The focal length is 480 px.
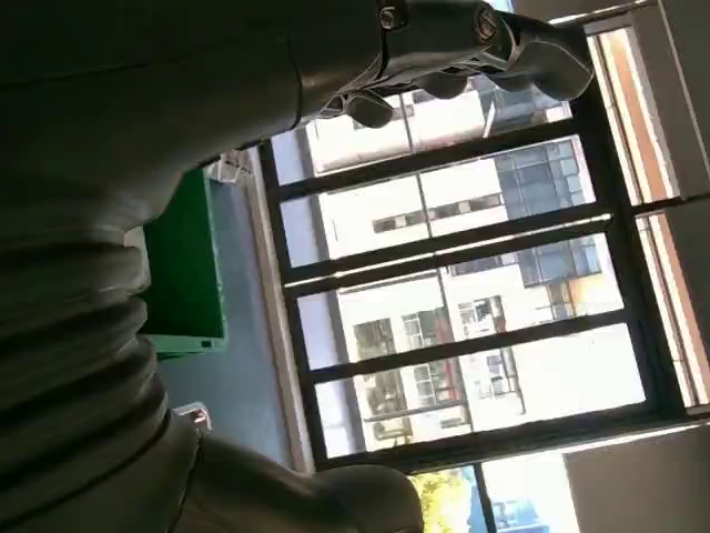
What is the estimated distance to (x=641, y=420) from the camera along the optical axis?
8.486 ft

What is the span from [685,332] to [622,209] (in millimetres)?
803

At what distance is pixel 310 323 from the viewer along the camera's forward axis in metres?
3.165

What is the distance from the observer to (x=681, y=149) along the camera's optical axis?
257.3cm

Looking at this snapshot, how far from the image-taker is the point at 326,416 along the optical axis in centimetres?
306.4

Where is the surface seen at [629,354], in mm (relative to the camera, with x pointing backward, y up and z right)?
(-2688, -529, 1643)

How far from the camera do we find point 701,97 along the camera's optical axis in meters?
2.404

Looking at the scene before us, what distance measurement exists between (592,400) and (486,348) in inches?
27.38

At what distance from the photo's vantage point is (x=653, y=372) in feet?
8.605

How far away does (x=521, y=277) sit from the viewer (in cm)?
288.4

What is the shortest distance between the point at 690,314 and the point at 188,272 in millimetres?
2928

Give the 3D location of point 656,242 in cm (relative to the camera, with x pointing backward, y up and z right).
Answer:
(-266.3, 14.3, 179.5)

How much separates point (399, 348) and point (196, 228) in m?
2.531

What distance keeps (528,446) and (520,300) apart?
0.870 metres

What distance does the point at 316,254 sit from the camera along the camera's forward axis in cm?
321.3

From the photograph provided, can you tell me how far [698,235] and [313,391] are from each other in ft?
8.236

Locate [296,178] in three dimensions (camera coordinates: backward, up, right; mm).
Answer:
(-3298, 602, -388)

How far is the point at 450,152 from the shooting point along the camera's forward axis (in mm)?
3058
